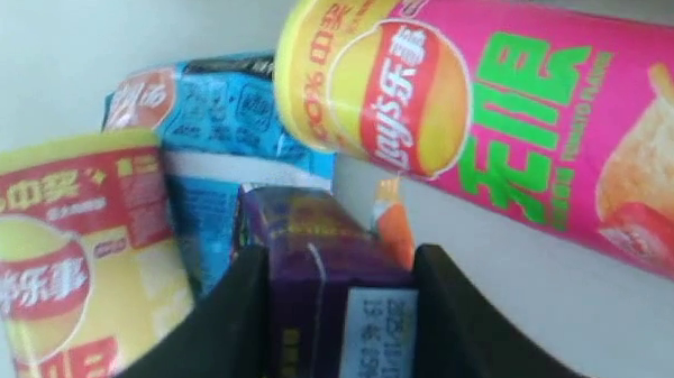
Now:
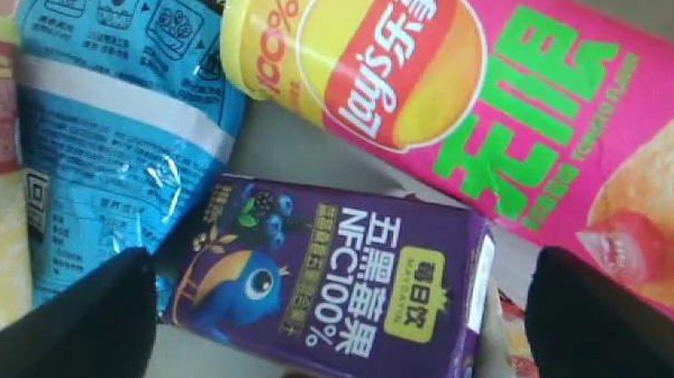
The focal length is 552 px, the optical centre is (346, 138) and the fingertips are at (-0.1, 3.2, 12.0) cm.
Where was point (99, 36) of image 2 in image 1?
[215, 129]
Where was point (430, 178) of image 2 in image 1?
[467, 196]
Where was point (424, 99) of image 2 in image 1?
[430, 131]
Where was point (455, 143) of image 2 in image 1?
[467, 163]
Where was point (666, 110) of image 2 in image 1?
[641, 99]
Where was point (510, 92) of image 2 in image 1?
[497, 111]
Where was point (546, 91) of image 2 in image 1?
[527, 104]
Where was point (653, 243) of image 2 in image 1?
[665, 230]
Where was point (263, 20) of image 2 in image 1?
[302, 92]
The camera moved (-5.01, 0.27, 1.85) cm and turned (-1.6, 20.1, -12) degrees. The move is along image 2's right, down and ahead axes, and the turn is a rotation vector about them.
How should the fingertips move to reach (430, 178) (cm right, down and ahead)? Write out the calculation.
Match in image 1: (467, 196)
Lens distortion: small
With the camera's turn undone = (467, 196) rotated by (1.6, -20.1, 12) degrees = (259, 183)
Parallax in x = 259 − 430 = -171 px
Pixels from centre = 259 − 346 = -87 px
Depth = (focal length × move right − pixels from centre × move ahead) ÷ parallax = (552 × (-5.01) − (-87) × 1.85) ÷ (-171) = (-2765.52 − (-160.95)) ÷ (-171) = -2604.57 ÷ (-171) = 15.2 cm
Right of the camera = (x − centre x) × depth ÷ focal length = (430 − 346) × 15.2 ÷ 552 = 2.3 cm
Down from the camera = (y − centre y) × depth ÷ focal length = (178 − 138) × 15.2 ÷ 552 = 1.1 cm
From the fingertips = (right, down, depth) − fingertips = (2.3, 1.1, 15.2) − (-0.1, 3.2, 12.0) = (2.4, -2.1, 3.2) cm
Would closing now pinch that exact spot? no
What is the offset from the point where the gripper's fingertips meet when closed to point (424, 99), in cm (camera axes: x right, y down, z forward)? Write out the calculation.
Match in image 1: (430, 131)
Lens distortion: small
With the camera's turn undone = (430, 131) rotated by (1.6, -20.1, 12) degrees = (237, 113)
Parallax in x = 237 − 424 = -187 px
Pixels from centre = 237 − 346 = -109 px
Depth = (focal length × move right − pixels from centre × move ahead) ÷ parallax = (552 × (-5.01) − (-109) × 1.85) ÷ (-187) = (-2765.52 − (-201.65)) ÷ (-187) = -2563.87 ÷ (-187) = 13.7 cm
Right of the camera = (x − centre x) × depth ÷ focal length = (424 − 346) × 13.7 ÷ 552 = 1.9 cm
Down from the camera = (y − centre y) × depth ÷ focal length = (99 − 138) × 13.7 ÷ 552 = -1.0 cm
From the fingertips = (right, down, depth) − fingertips = (1.9, -1.0, 13.7) − (-0.1, 3.2, 12.0) = (2.0, -4.2, 1.7) cm
Would closing now pinch that exact spot? no
